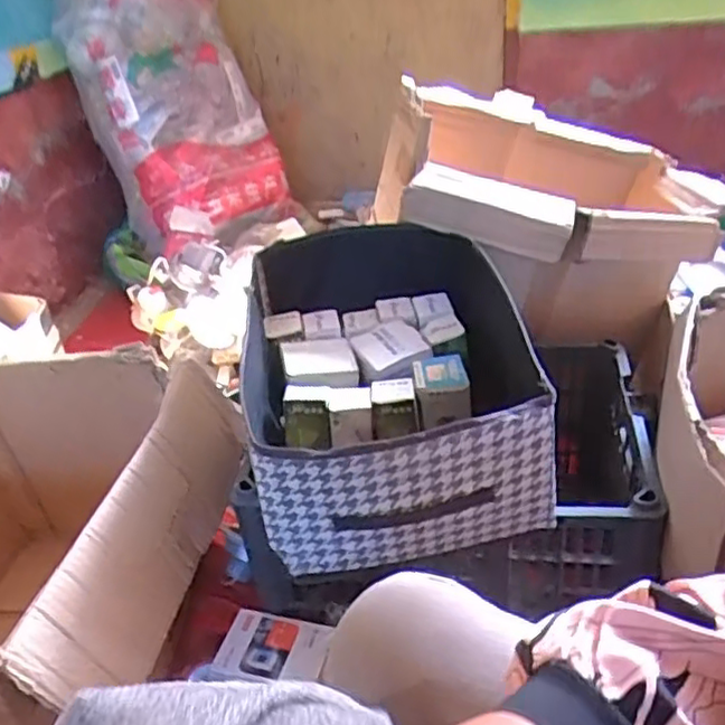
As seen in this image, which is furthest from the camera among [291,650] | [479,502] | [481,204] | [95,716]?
[481,204]

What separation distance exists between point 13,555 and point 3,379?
1.028 feet

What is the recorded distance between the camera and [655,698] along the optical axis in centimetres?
28.0

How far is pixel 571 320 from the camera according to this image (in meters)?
1.11

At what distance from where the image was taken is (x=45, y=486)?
1.16m

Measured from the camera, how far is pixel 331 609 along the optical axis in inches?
36.68

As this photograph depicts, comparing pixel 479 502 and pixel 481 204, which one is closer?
pixel 479 502

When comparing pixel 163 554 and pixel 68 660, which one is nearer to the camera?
pixel 68 660

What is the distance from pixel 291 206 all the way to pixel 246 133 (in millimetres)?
272

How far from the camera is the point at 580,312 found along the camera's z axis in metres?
1.09

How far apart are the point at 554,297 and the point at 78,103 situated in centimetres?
171.2

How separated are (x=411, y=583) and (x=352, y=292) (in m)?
0.75

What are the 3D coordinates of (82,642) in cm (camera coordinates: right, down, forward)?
(-25.8, 25.8, 66.7)

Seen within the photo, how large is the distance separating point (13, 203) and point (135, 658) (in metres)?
1.50

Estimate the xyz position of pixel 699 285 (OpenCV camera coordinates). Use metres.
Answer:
(0.550, -0.125, 1.182)

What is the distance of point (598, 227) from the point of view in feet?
3.18

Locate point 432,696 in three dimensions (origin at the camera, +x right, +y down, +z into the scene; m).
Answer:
(0.042, 0.198, 0.430)

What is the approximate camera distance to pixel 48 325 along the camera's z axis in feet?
4.61

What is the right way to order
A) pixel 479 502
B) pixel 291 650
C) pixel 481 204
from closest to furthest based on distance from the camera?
pixel 479 502, pixel 291 650, pixel 481 204

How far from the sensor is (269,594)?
95.4cm

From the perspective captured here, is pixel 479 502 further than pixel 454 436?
Yes

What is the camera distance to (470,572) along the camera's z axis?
0.87 meters

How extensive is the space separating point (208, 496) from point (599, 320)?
645mm
